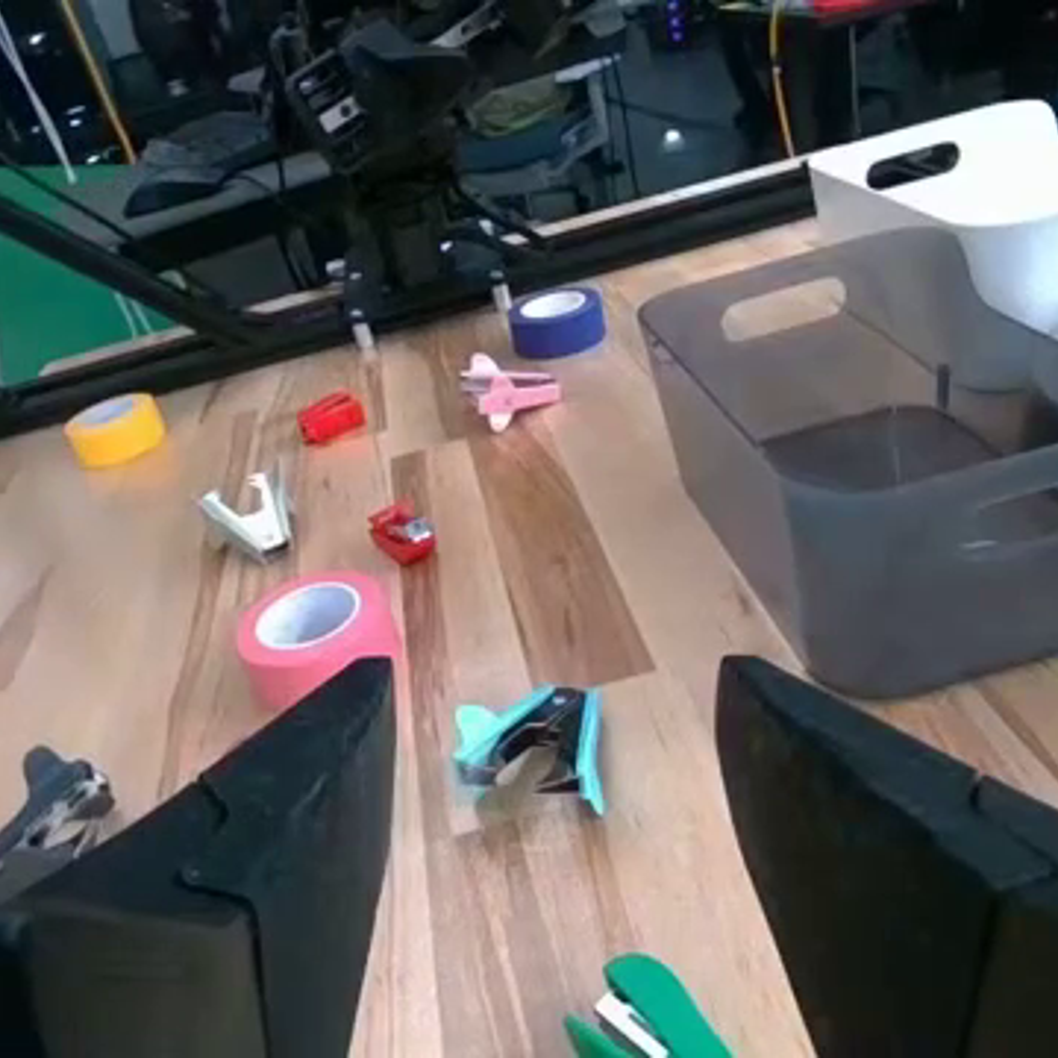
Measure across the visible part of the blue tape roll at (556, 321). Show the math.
True size ≈ 5.8 cm
Opposite edges: (513, 329), (603, 317)
Apparent size = √((603 − 513)² + (329 − 317)²) = 91 px
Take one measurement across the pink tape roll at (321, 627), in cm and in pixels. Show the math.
True size ≈ 5.9 cm
Opposite edges: (246, 662), (390, 603)
Apparent size = √((390 − 246)² + (662 − 603)²) = 156 px
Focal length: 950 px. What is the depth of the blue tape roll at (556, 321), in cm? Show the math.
Distance = focal length × true size / apparent size = 950 × 5.8 / 91 = 60.5 cm
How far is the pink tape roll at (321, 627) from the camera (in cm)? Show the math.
Distance = focal length × true size / apparent size = 950 × 5.9 / 156 = 35.9 cm
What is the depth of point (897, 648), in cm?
28.4
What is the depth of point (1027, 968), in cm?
5.6
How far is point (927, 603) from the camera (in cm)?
27.3
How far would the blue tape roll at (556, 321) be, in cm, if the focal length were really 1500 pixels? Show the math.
Distance = focal length × true size / apparent size = 1500 × 5.8 / 91 = 95.6 cm
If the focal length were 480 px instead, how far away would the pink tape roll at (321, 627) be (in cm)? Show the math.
Distance = focal length × true size / apparent size = 480 × 5.9 / 156 = 18.2 cm
